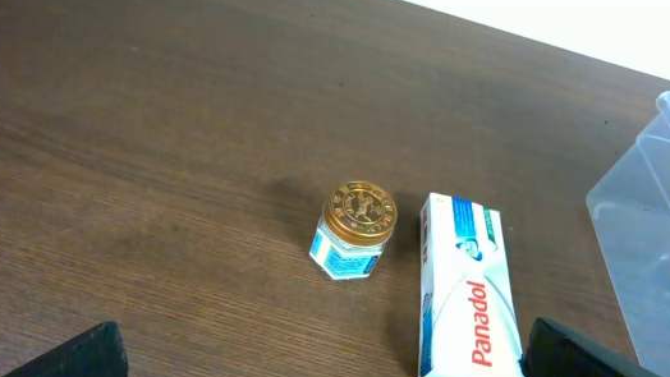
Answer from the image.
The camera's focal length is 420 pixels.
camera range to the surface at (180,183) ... 27.6 centimetres
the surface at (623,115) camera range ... 47.6 centimetres
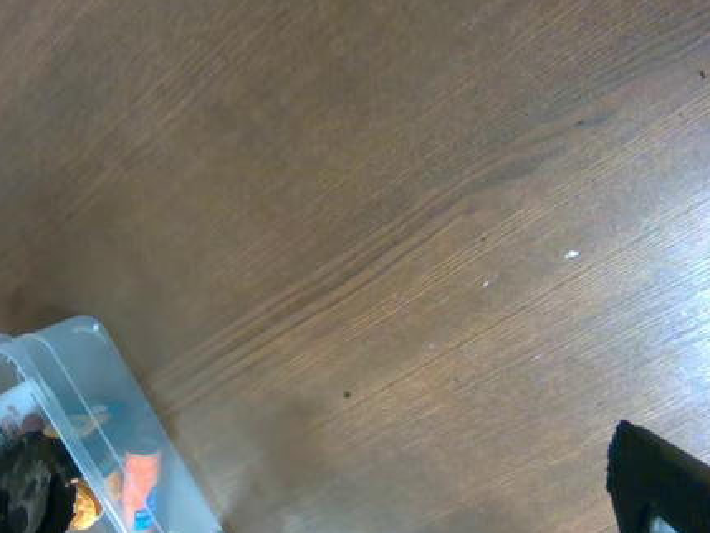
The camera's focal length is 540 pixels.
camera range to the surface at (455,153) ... 35.2 centimetres
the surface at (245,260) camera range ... 38.8 centimetres
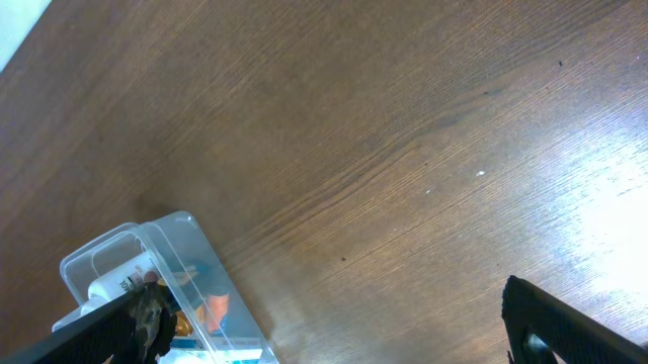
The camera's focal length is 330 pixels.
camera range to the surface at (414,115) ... 34.6 centimetres
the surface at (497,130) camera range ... 33.2 centimetres
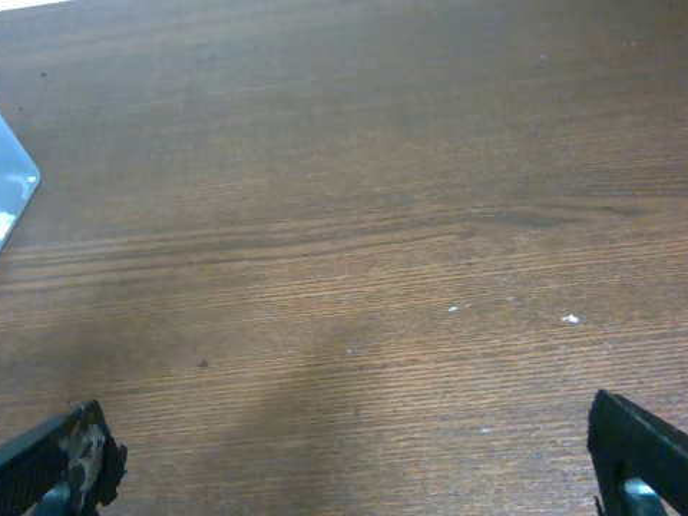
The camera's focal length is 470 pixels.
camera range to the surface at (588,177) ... 28.7 centimetres
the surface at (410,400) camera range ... 21.1 centimetres
